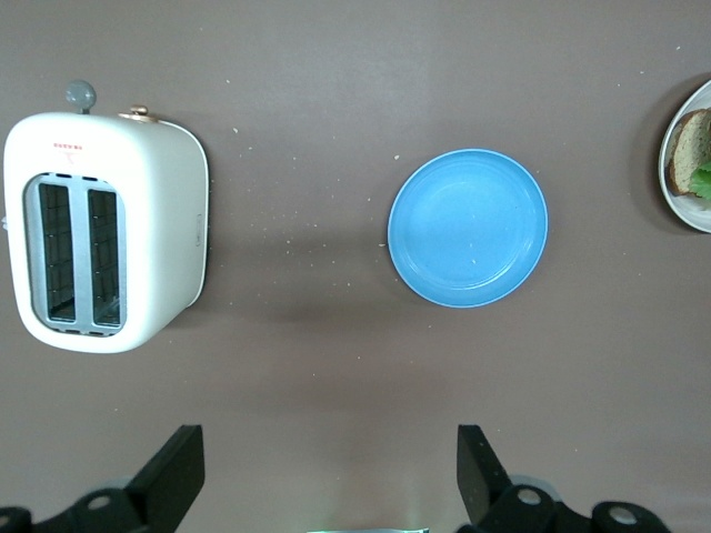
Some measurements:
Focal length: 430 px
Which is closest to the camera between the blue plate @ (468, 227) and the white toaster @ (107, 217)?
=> the white toaster
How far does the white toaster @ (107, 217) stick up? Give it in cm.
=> approximately 16.6 cm
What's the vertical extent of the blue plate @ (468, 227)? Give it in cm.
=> approximately 1.9 cm
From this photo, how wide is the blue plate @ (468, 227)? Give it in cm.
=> approximately 19.7 cm
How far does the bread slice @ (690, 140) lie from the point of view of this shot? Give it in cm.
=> approximately 50.8 cm
